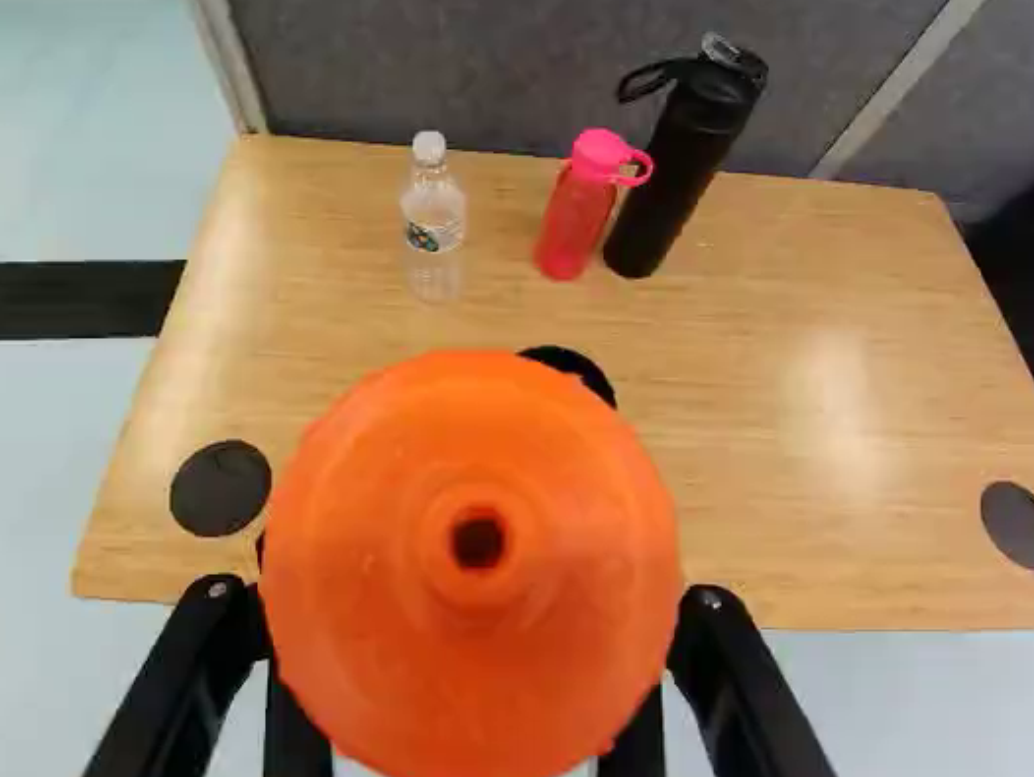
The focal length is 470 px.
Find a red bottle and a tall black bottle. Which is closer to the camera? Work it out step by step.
Red bottle: at (584, 195), depth ≈ 48.0 cm
Tall black bottle: at (718, 85), depth ≈ 39.1 cm
Comparison: 39.1 < 48.0
Closer: tall black bottle
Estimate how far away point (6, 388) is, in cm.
126.0
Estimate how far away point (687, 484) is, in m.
0.485
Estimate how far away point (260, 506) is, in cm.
45.0
